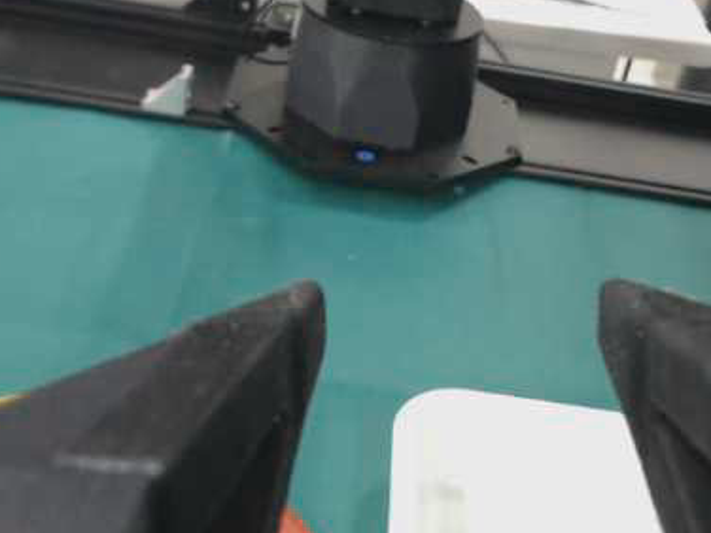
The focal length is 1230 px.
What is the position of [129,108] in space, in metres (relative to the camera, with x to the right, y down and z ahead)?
(-0.153, -0.107, 0.840)

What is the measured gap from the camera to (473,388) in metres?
0.63

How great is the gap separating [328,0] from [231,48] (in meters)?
0.18

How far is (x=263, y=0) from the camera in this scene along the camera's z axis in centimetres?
109.9

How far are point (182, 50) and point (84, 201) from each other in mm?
249

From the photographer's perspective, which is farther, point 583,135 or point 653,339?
point 583,135

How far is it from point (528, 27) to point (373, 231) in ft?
2.42

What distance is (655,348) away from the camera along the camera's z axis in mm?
132

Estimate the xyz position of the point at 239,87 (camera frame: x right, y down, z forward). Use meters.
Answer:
(-0.082, -0.126, 0.869)

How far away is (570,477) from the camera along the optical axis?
0.56m

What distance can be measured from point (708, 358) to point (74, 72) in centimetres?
81.7

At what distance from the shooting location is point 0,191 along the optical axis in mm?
729

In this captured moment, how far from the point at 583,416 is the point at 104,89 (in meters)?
0.46

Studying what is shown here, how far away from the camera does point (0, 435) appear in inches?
3.78

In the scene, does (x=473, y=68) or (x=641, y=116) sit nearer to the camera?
(x=473, y=68)

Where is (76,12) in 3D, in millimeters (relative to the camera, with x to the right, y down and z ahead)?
(-215, -196, 960)

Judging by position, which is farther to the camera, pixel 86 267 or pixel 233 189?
pixel 233 189

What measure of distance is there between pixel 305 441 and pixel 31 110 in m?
0.36

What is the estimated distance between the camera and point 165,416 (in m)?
0.10

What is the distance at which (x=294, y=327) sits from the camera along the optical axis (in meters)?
0.14

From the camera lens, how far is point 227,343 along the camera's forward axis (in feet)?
0.40

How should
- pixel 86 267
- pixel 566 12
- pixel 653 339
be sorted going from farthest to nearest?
pixel 566 12 > pixel 86 267 > pixel 653 339

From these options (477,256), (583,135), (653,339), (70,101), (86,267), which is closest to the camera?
(653,339)
